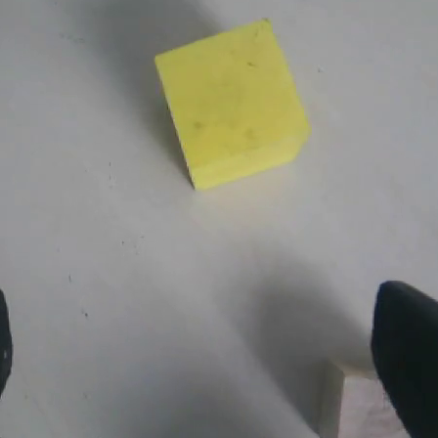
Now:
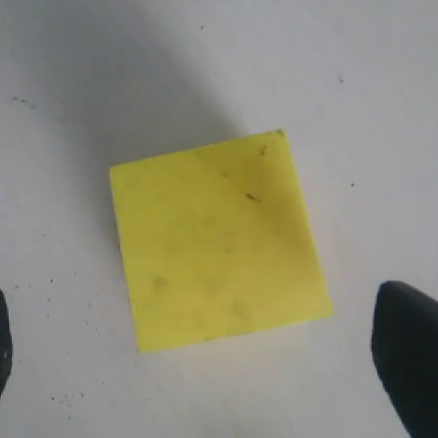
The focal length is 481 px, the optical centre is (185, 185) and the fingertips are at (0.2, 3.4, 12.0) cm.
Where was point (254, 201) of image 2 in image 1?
[253, 67]
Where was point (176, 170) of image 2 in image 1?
[199, 52]
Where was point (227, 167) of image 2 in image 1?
[233, 47]
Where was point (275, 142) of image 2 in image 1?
[263, 26]
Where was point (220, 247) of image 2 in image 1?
[234, 98]
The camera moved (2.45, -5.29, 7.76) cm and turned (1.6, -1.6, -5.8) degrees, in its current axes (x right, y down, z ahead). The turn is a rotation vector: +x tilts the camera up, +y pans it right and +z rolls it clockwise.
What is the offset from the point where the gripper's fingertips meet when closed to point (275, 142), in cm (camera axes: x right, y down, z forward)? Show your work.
Match in image 1: (263, 26)
Lens distortion: small
Corrected for the turn = (263, 26) rotated by (-1.6, 1.6, 5.8) degrees = (291, 49)
Shift in y = 49 - 142 = -93 px
Pixels from centre = 49 - 185 = -136 px
Depth = (focal length * move down - pixels from centre * move ahead) / shift = (481 * (-5.29) - (-136) * 7.76) / (-93) = (-2544.49 - (-1055.36)) / (-93) = -1489.13 / (-93) = 16.0 cm
Right of the camera = (x - centre x) * depth / focal length = (275 - 185) * 16.0 / 481 = 3.0 cm
Down from the camera = (y - centre y) * depth / focal length = (142 - 185) * 16.0 / 481 = -1.4 cm
Offset = (right, down, depth) - fingertips = (3.0, -1.4, 16.0) - (0.2, 3.4, 12.0) = (2.8, -4.8, 4.0) cm
Between the fingers? no
